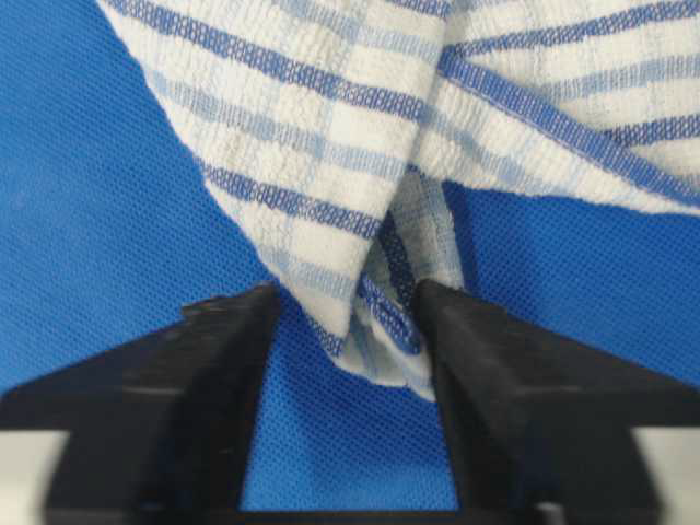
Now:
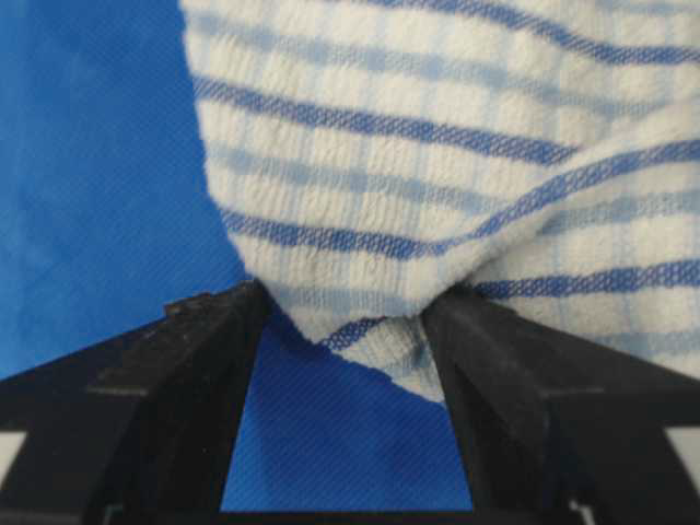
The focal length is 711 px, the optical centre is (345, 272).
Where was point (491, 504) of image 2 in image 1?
on the gripper
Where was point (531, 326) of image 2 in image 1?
on the gripper
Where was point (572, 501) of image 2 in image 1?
on the gripper
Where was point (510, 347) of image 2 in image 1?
on the gripper
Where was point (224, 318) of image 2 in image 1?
on the gripper
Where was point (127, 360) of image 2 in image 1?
on the gripper
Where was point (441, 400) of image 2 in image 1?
moved
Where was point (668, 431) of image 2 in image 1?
on the gripper
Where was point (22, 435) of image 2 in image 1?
on the gripper
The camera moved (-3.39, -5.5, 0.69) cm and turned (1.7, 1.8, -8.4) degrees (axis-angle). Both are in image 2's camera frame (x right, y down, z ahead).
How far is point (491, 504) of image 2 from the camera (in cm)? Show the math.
In image 1: it moves with the camera, so can't triangulate
Depth ~ 11.5 cm
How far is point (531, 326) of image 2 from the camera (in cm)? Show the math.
In image 1: it moves with the camera, so can't triangulate
Depth ~ 11.8 cm
